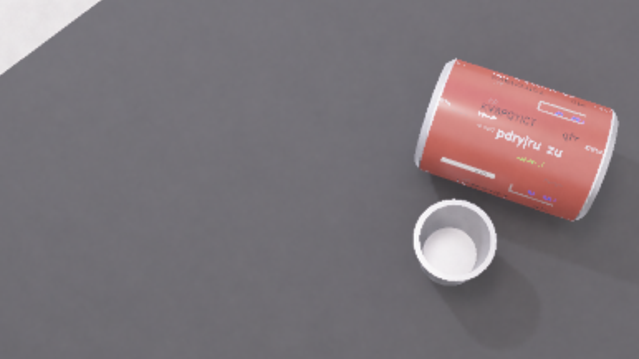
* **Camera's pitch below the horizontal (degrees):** 73
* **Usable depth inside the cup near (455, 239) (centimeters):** 4.5
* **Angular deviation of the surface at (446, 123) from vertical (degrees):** 63
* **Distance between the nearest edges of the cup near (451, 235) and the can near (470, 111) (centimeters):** 1.5
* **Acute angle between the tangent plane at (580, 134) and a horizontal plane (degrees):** 3
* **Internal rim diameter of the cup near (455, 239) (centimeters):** 4.3
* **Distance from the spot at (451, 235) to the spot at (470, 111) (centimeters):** 9.3
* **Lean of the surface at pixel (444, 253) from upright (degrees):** 90
